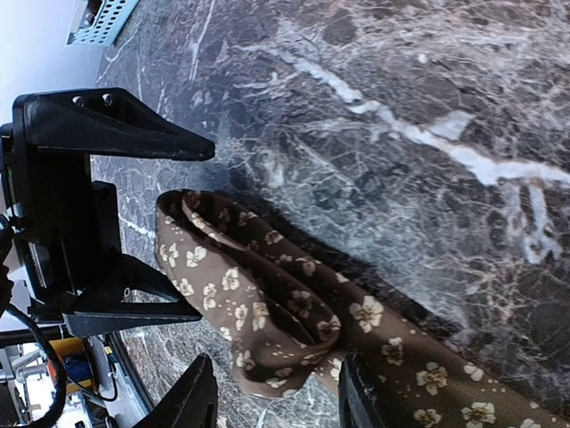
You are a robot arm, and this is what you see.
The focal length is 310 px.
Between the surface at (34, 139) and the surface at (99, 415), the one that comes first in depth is the surface at (34, 139).
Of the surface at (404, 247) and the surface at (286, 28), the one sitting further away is the surface at (286, 28).
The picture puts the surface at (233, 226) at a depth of 14 cm.
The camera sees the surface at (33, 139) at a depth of 9 cm.
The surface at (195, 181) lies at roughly 19 cm from the camera.
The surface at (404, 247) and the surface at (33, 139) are 14 cm apart.
